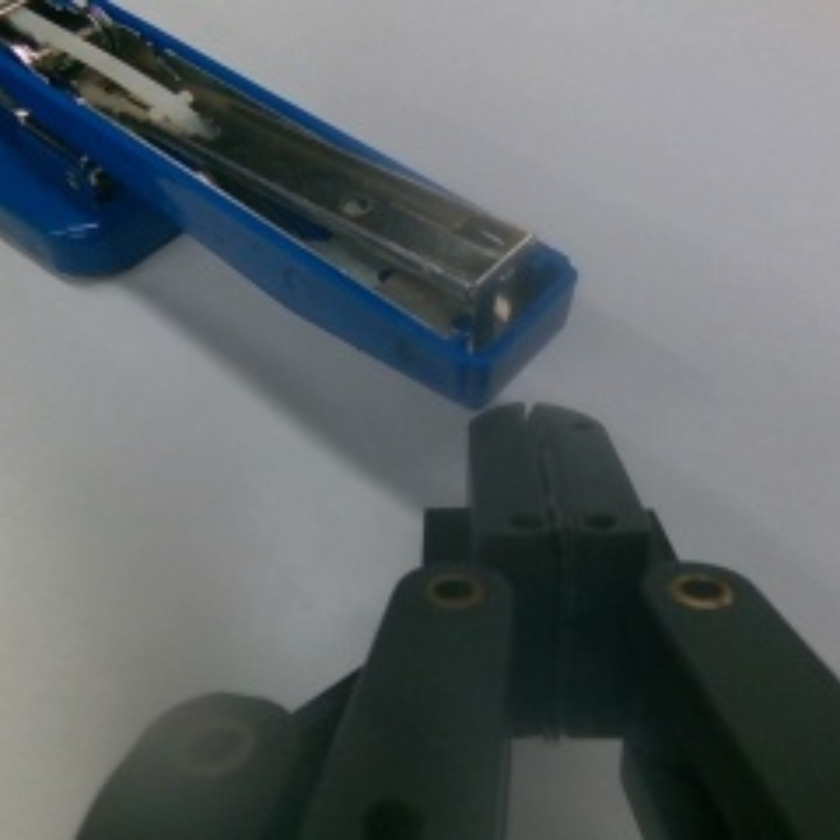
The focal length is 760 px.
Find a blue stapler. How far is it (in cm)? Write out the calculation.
Position in the image: (92, 134)
Opposite edges: (88, 276), (207, 58)
Size in the image = sqrt((207 - 88)**2 + (276 - 58)**2) = 248 px
Physical size ~ 4.6 cm
Depth = focal length * physical size / size in the image = 760 * 4.6 / 248 = 14.1 cm
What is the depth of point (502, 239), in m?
0.103
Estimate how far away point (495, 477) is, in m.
0.086
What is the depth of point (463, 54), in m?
0.197
